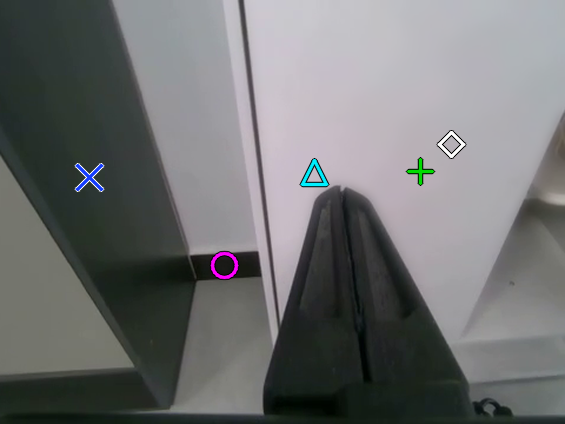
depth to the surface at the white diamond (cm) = 30.2
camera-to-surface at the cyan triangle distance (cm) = 31.3
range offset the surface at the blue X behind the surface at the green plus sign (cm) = 9.1
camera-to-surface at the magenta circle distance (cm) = 76.8
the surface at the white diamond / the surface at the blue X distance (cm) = 34.5
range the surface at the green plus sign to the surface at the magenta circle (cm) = 52.3
